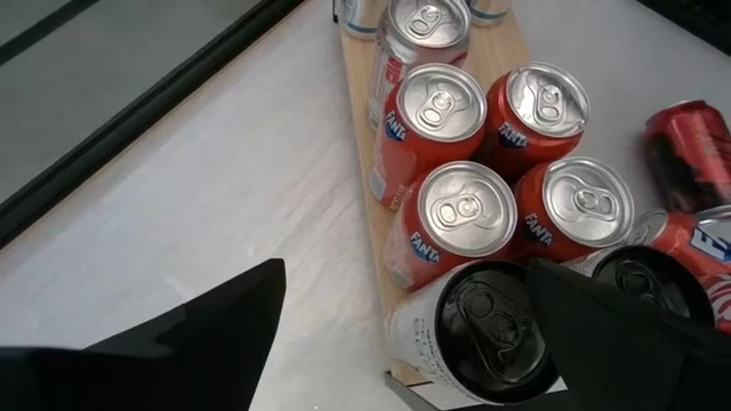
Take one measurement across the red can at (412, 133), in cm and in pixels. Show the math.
Physical size ~ 8.4 cm
Edges: (375, 160), (479, 86)
Apparent size = sqrt((479 - 375)**2 + (160 - 86)**2) = 128 px
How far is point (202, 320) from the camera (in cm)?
6.7
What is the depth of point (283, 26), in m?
0.43
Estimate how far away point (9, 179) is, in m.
1.14
